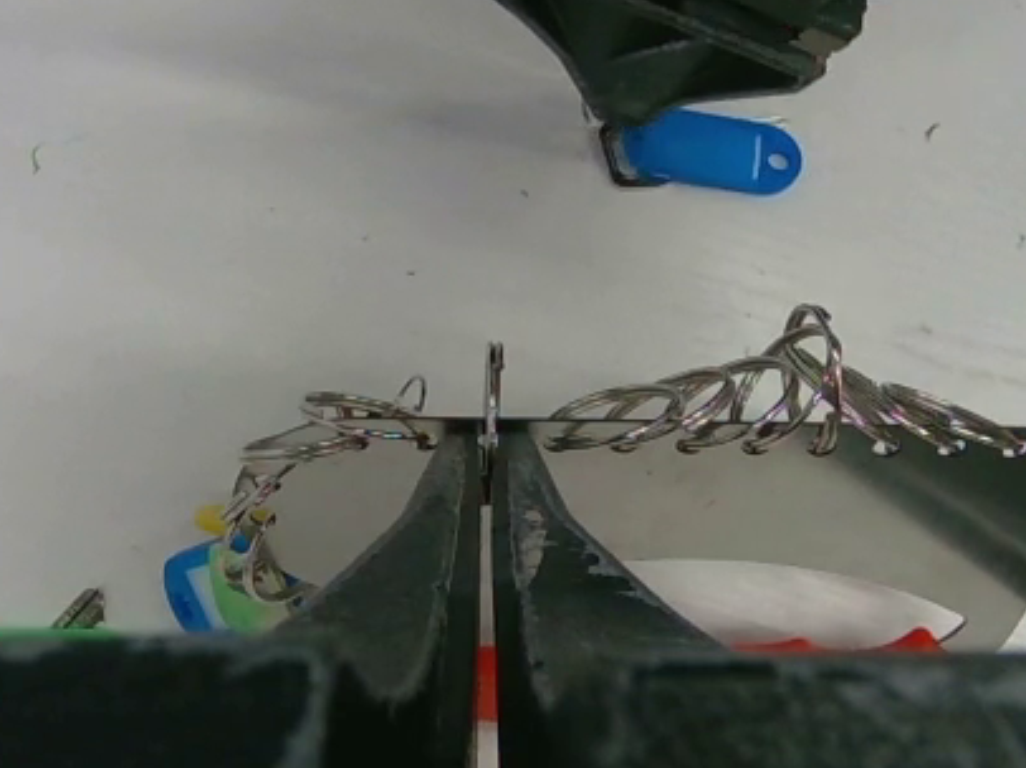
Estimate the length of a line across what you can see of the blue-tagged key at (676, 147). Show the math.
Real size ≈ 5.4 cm
Opposite edges: (601, 142), (803, 158)
Size in the image = √((803 - 601)² + (158 - 142)²) = 203 px
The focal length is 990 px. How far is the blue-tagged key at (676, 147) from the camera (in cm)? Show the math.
Distance = focal length · real size / size in the image = 990 · 5.4 / 203 = 26.3 cm
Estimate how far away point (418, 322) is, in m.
0.245
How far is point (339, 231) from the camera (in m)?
0.259
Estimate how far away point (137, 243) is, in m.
0.258
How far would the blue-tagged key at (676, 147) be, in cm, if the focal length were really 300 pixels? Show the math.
Distance = focal length · real size / size in the image = 300 · 5.4 / 203 = 8.0 cm
